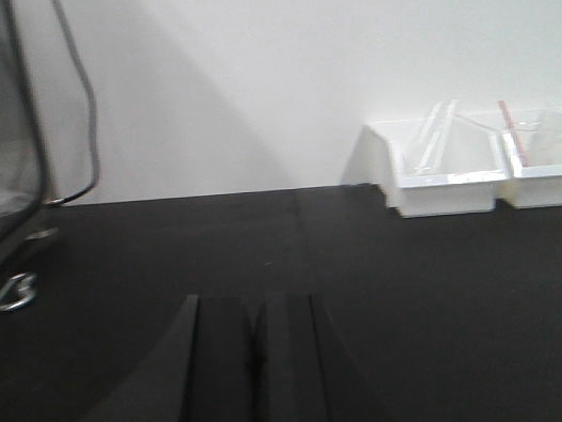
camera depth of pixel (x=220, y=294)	23.2 in
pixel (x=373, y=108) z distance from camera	36.9 in
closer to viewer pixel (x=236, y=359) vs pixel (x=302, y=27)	pixel (x=236, y=359)
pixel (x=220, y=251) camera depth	27.8 in
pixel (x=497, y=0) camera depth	34.9 in
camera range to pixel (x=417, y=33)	35.4 in
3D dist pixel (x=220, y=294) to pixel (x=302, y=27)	20.2 in
